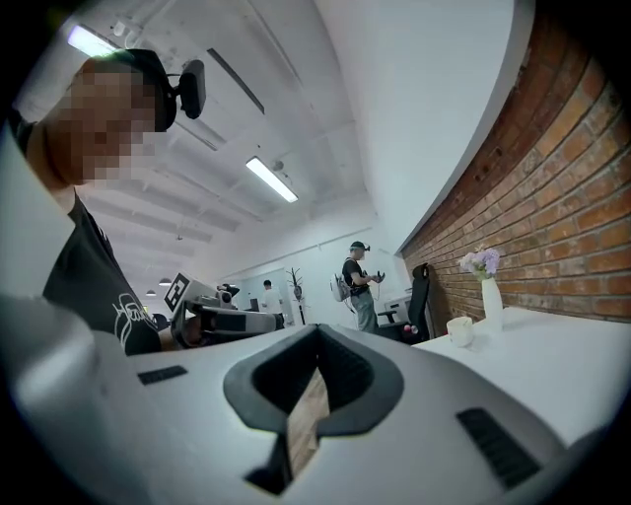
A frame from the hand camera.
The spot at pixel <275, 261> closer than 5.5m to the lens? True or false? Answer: True
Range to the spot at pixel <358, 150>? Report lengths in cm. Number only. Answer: 219.7
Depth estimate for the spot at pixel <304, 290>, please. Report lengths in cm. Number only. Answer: 326.1
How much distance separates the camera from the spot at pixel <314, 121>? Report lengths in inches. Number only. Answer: 63.1
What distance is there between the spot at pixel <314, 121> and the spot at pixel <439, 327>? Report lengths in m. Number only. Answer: 3.083
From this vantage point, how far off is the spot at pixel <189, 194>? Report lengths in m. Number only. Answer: 2.247
